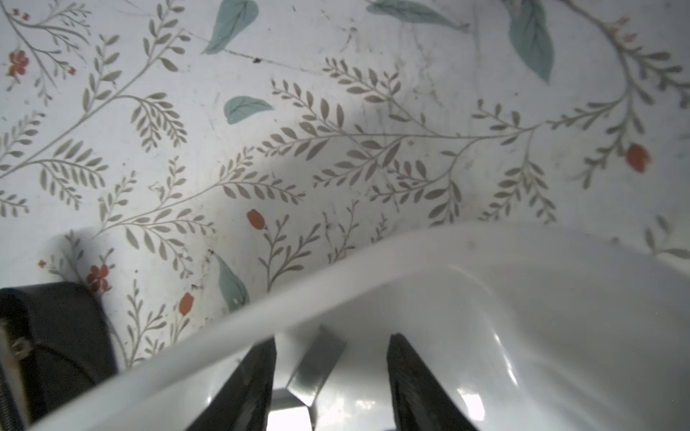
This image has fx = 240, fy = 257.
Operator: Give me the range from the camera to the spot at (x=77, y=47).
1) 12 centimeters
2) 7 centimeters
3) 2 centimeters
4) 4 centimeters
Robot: 1) 12 centimeters
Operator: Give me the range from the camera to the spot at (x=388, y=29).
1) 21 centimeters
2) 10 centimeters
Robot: 2) 10 centimeters
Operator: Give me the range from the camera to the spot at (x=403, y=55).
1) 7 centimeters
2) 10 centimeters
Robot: 2) 10 centimeters
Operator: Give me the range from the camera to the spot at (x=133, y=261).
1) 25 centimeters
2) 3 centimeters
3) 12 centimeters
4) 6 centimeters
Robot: 3) 12 centimeters
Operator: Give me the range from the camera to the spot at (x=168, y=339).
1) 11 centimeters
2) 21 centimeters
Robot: 1) 11 centimeters
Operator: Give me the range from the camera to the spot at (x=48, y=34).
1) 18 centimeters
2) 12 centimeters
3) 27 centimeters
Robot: 2) 12 centimeters
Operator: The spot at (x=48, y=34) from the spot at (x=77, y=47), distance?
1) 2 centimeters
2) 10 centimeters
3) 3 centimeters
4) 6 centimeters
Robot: 1) 2 centimeters
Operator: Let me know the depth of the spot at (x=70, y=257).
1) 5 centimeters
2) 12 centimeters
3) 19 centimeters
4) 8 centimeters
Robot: 2) 12 centimeters
